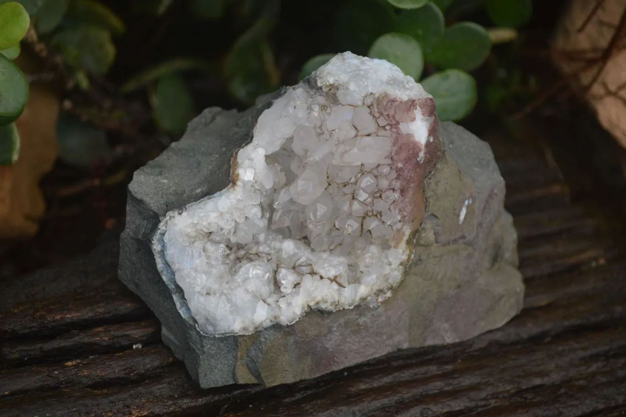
Query: Please compare pixel [624, 307] and pixel [298, 243] and say which is nearer to the camera.
Result: pixel [298, 243]
Query: Estimate the camera's range to the mineral specimen. Answer in m. Roughly is fine.
Result: 0.27m
Query: So how far away from us is pixel [139, 49] in this picture in m? Roughly is fine.
Result: 0.38m
Query: what depth is pixel [484, 297] at
Answer in m. Roughly is fine.
Result: 0.30m
Query: Length of the straight line joining pixel [624, 307] and the mineral specimen located at [320, 231] in m? Roughly is fine.
Result: 0.12m
Query: Using depth, how far is pixel [298, 243] from pixel [484, 297] in m? Roughly is fine.
Result: 0.07m
